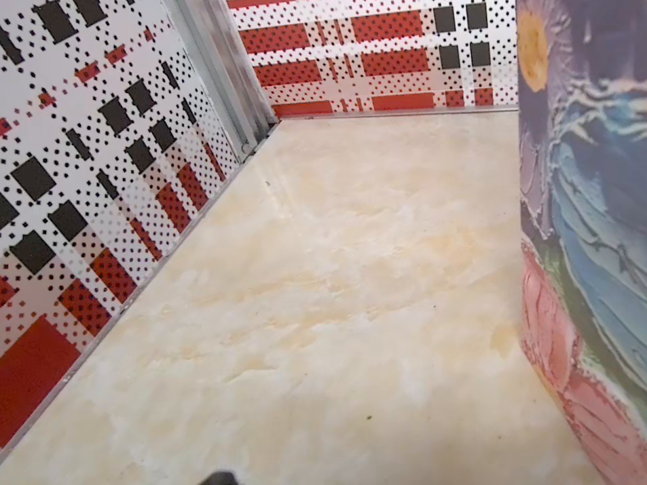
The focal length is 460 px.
The surface at (106, 36) is at a depth of 16.3 in.
The surface at (640, 277) is at a depth of 3.7 in.
From the lens, the surface at (275, 377) is about 10.3 in away.
Of the surface at (553, 449) and the surface at (265, 156), the one nearer the lens is the surface at (553, 449).
Comparing the surface at (625, 211) and the surface at (455, 440), the more distant object is the surface at (455, 440).
The estimated distance from the surface at (265, 156) to the surface at (553, 449) is 13.4 in.
